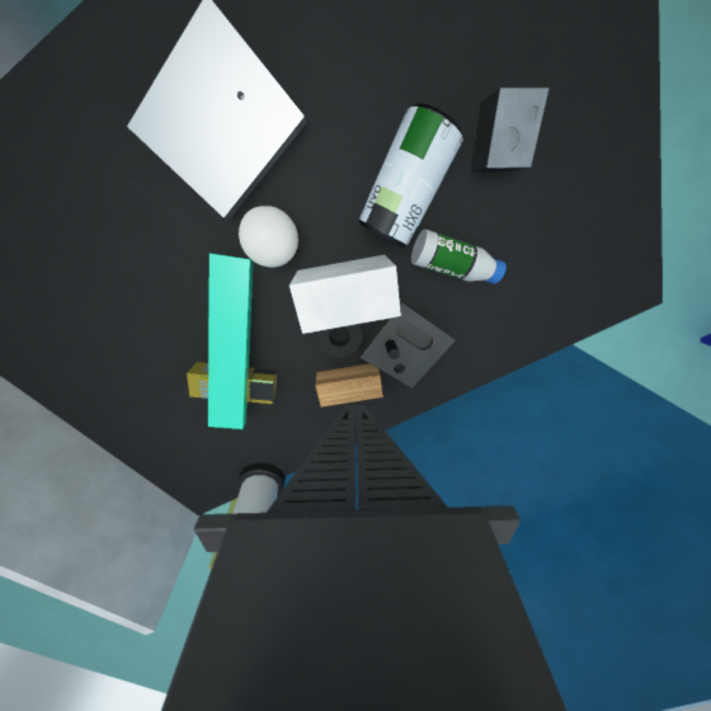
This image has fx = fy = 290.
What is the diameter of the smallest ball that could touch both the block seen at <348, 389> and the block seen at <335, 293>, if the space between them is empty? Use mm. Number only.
104
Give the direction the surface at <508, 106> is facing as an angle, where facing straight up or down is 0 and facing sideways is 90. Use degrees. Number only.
0
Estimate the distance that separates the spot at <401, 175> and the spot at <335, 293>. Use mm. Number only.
137
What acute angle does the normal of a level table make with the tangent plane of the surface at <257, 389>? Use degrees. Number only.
90
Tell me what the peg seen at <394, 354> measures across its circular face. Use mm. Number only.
16
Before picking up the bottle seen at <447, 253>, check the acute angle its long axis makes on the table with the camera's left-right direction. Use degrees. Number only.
17
